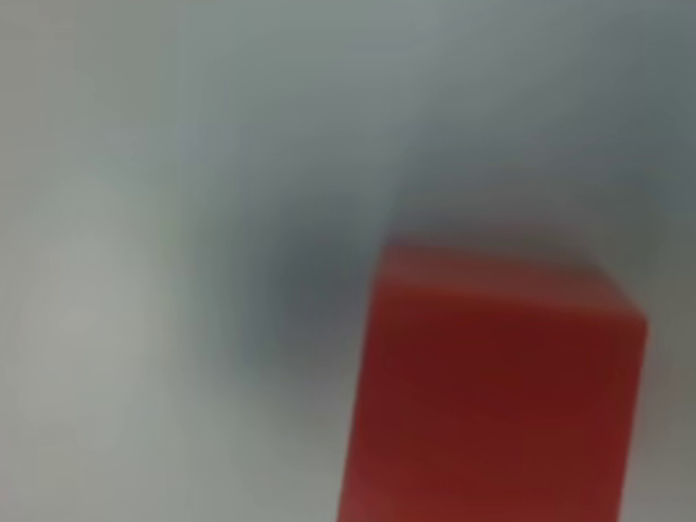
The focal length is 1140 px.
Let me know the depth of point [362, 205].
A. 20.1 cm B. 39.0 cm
A
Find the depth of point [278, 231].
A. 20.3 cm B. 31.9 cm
A
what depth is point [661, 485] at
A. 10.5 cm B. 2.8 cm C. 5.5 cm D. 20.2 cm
D
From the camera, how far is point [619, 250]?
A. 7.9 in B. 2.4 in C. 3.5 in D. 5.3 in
A
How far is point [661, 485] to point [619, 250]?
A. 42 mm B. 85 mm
A
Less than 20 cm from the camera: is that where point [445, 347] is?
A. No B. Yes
B
